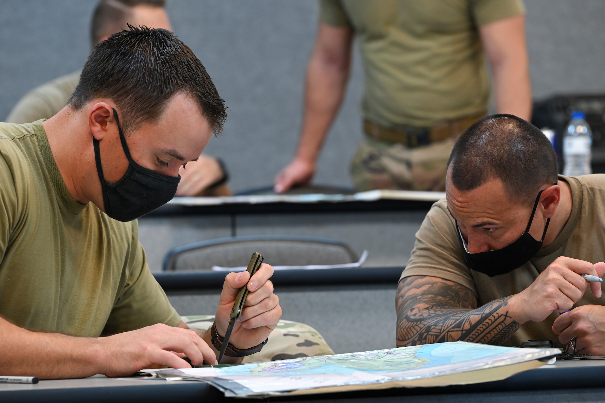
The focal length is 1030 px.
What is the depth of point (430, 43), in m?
3.00
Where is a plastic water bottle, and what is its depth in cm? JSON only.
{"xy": [577, 146], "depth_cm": 286.1}
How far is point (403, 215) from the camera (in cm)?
261.4
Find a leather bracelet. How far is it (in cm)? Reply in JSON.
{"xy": [231, 346], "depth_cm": 175.3}
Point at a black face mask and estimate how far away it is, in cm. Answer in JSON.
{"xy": [133, 186], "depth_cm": 166.2}
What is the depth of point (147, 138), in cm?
163.5
